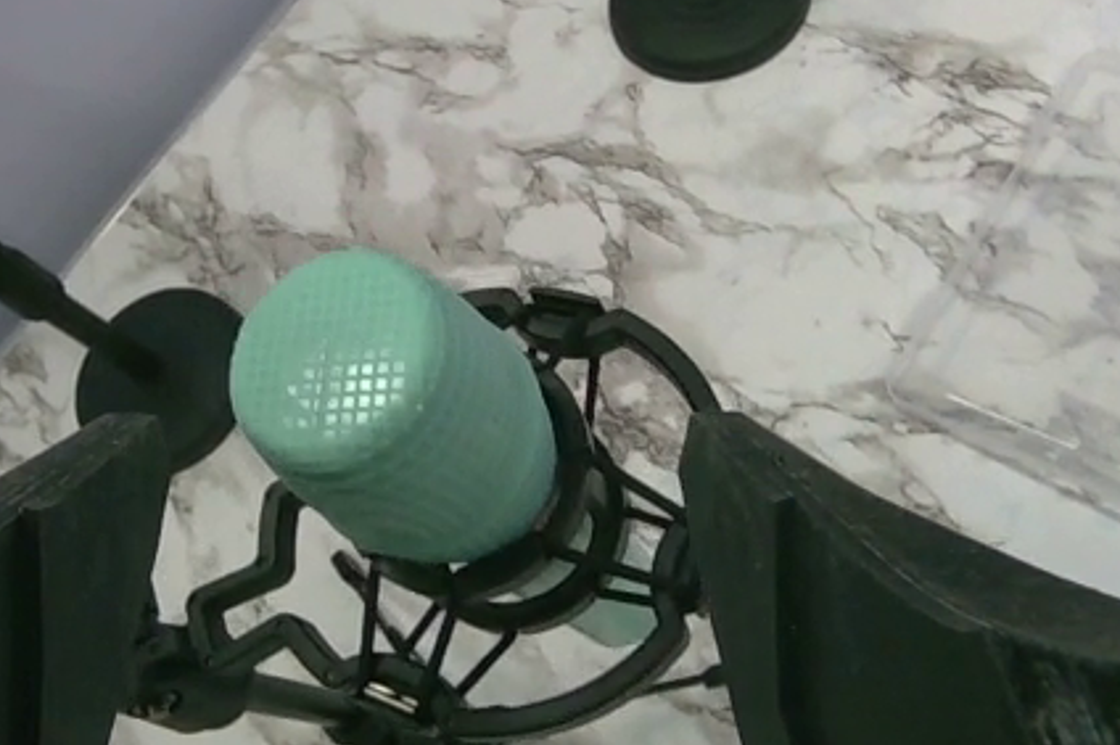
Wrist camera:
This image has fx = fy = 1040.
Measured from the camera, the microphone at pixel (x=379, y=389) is 6 inches away.
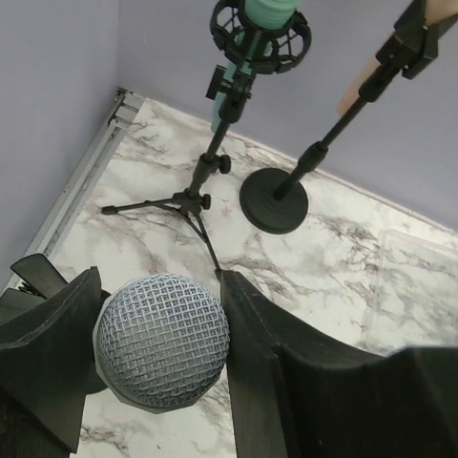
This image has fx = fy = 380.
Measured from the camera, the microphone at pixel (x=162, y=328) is 5 inches away.
